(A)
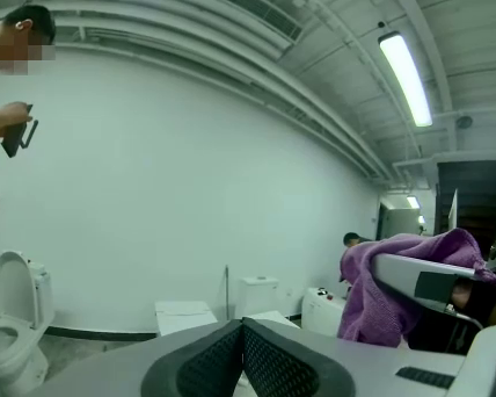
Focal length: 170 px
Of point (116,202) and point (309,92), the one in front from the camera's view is point (116,202).
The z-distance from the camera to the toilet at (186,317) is 0.96 metres.
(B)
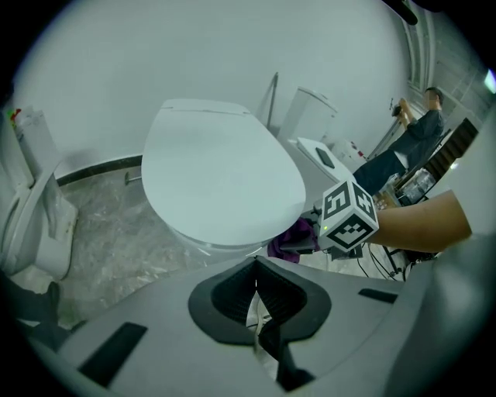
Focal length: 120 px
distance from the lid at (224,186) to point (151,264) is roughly 0.59 metres
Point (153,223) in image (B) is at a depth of 0.54 metres.
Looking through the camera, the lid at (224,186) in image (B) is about 0.20 metres away.
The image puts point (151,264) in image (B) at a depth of 0.42 metres.
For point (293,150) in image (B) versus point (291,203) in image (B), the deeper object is point (293,150) in image (B).
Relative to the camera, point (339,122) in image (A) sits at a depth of 2.04 metres.
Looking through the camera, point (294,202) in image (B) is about 0.24 metres away.
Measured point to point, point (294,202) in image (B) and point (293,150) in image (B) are 0.59 metres apart.
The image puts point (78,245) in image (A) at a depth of 1.00 metres.
